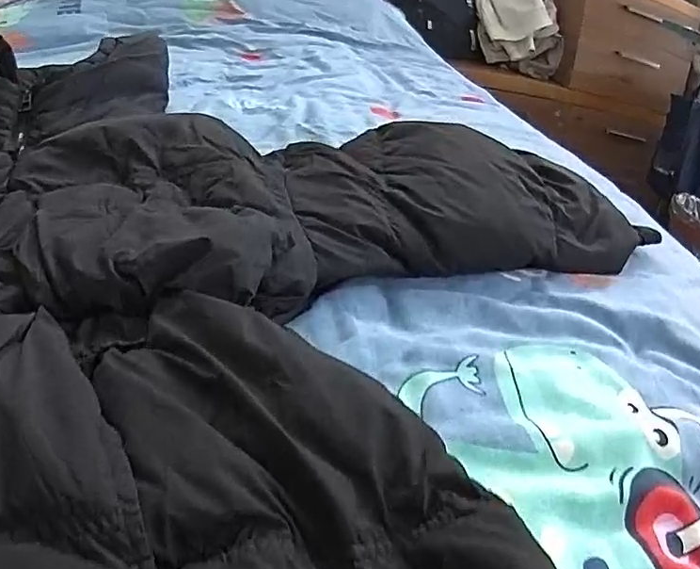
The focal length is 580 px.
What distance separates point (193, 374) from the camera? Answer: 0.230 meters
distance from camera to point (246, 311)? Answer: 0.256 meters
Depth of point (509, 509) from the viewer? Answer: 0.182 meters
Need depth of point (197, 243) from the camera. Answer: 0.279 meters
Depth reading at point (382, 310)? Answer: 0.366 meters
Say the depth of point (13, 452). Answer: 0.166 meters
